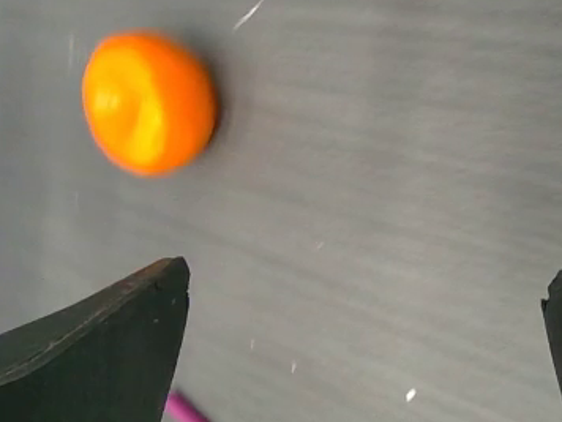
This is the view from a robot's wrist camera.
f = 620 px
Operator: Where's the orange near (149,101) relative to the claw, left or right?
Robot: left
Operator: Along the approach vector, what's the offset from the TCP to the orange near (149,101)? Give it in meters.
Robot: 0.183 meters
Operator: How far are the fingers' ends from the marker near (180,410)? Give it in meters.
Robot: 0.327 meters
